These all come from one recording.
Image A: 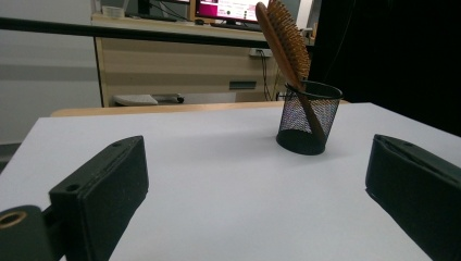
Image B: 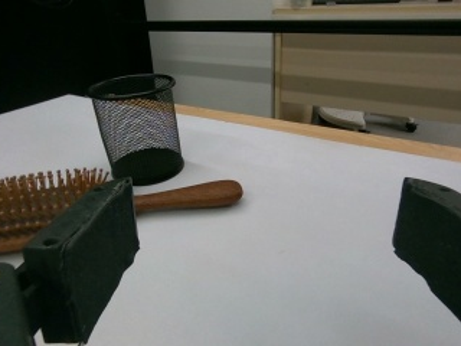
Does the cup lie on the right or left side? Left
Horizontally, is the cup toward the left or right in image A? Right
